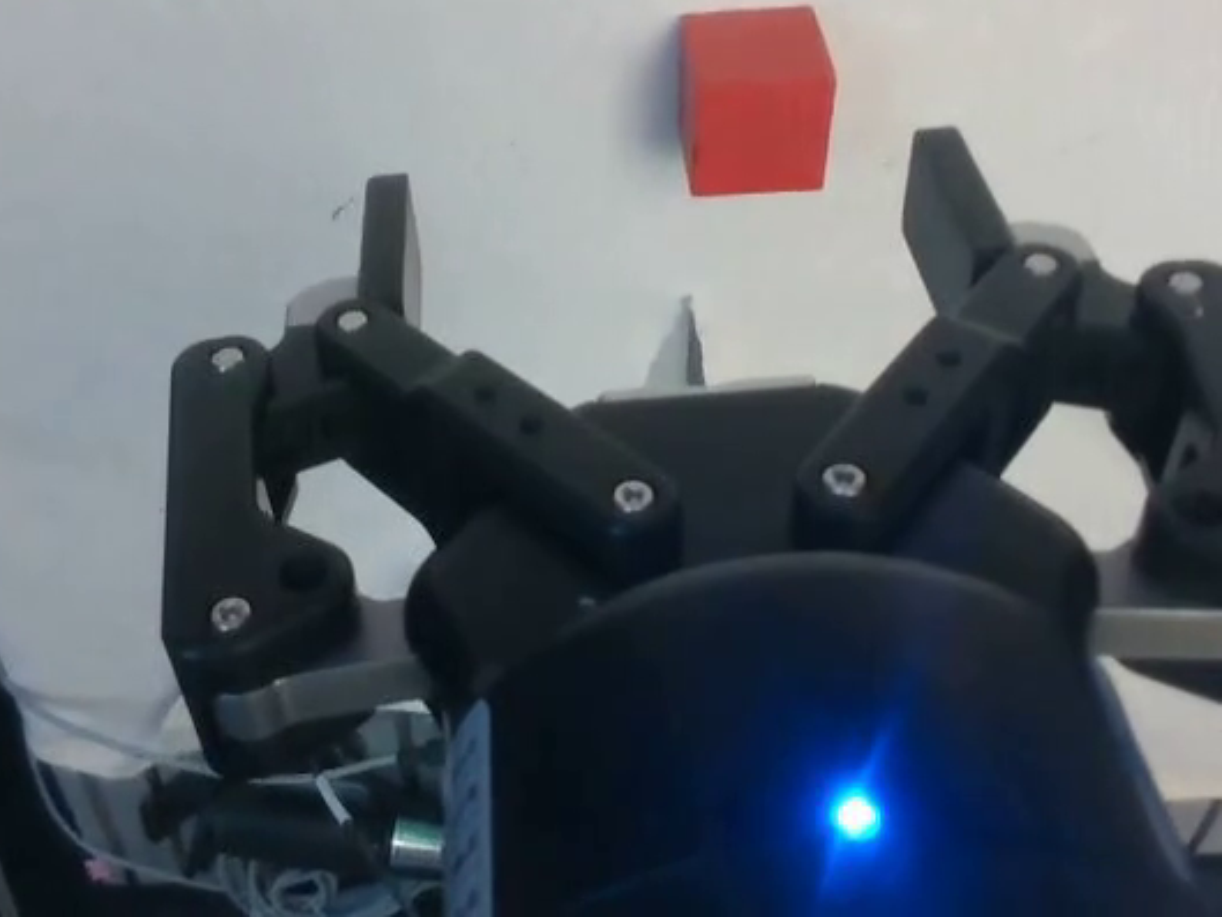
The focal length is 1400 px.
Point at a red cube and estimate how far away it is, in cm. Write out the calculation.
Position in the image: (756, 63)
Edges: (758, 10), (758, 190)
Size in pixels = 190 − 10 = 180 px
Physical size ≈ 6.7 cm
Distance from the camera = focal length × physical size / size in pixels = 1400 × 6.7 / 180 = 52.1 cm
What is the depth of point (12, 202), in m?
0.58
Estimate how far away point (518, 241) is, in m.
0.59
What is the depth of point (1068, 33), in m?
0.53
